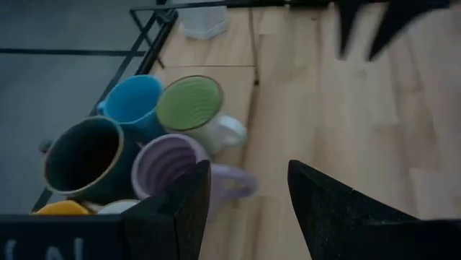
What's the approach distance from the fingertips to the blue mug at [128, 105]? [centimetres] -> 25.4cm
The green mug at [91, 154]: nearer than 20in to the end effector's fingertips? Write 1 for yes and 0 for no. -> 1
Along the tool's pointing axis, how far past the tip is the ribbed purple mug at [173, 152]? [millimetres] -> 165mm
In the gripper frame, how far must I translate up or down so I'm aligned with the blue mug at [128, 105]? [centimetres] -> down by 2.8cm
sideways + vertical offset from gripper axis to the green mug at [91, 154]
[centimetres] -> left by 20.3cm, then down by 8.1cm
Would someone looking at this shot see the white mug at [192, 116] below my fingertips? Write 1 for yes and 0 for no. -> 0
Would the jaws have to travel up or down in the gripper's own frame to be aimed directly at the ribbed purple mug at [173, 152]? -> down
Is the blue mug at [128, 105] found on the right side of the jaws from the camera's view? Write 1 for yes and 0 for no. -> 0
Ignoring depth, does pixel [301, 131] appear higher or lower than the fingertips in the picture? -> higher
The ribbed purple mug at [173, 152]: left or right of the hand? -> left
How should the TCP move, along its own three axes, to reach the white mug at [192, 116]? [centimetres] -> left by 6.5cm, then down by 3.4cm, then forward by 21.1cm
